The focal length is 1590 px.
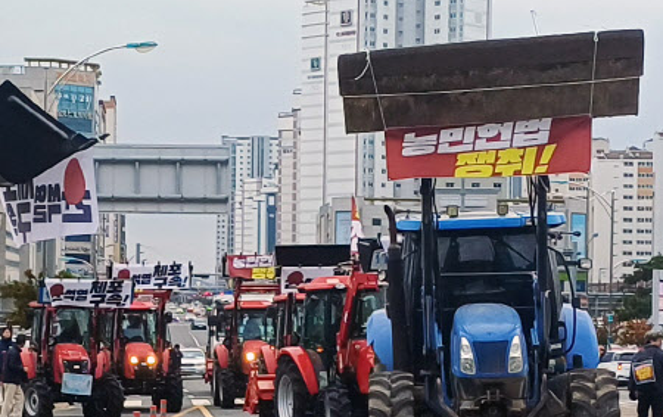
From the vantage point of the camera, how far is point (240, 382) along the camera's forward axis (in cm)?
3774

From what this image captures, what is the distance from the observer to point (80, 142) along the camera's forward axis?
8940 mm

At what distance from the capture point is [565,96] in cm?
1394

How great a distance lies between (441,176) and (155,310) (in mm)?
22333

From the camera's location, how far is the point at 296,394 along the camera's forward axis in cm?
2316

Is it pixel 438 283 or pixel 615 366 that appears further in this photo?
pixel 615 366

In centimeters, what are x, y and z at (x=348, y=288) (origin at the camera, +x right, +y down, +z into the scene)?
(24, 113, 2250)

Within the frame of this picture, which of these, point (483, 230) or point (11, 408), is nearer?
point (483, 230)

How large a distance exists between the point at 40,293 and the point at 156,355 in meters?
3.27

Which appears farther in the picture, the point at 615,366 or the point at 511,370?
the point at 615,366

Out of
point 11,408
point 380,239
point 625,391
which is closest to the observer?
point 380,239

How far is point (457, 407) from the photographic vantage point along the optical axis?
14183mm

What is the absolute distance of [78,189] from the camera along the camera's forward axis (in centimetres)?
904

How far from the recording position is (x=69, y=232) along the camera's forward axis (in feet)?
30.4

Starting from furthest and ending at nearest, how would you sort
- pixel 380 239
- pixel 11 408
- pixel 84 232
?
pixel 11 408 > pixel 380 239 > pixel 84 232

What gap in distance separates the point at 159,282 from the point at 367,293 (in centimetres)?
1370

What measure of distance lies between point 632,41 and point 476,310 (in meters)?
2.72

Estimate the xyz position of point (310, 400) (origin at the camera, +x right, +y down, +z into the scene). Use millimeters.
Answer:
(-311, 2799, 23175)

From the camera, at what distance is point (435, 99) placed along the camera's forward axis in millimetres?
14016

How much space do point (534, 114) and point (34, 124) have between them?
6230 millimetres

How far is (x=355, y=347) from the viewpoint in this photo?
21.7 meters

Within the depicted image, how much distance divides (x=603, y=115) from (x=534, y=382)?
2487mm

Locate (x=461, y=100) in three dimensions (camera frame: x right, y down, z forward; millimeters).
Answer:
(1142, -942, 13999)
